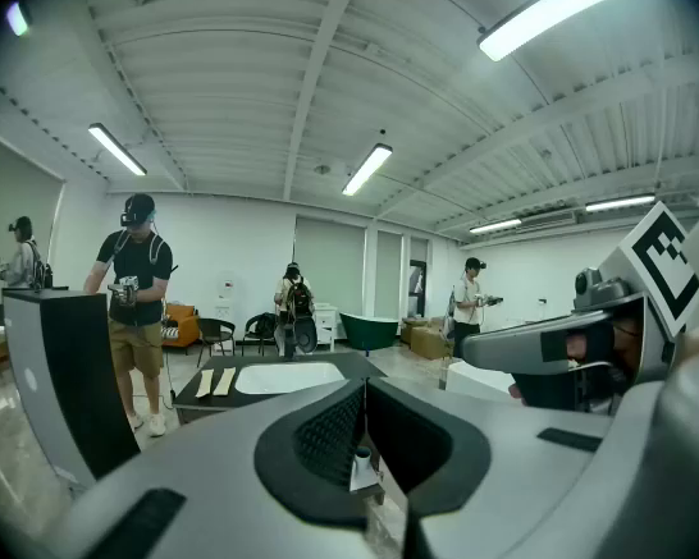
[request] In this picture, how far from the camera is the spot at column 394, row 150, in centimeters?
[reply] 217.2 centimeters.
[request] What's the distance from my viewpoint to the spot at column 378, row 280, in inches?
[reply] 169.9 inches.
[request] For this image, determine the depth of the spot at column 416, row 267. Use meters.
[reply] 4.820 meters.
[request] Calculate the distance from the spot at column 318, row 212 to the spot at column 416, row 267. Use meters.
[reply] 2.787 meters.
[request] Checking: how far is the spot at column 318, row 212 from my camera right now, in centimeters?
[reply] 380.2 centimeters.
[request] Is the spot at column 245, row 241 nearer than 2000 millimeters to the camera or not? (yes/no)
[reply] No.
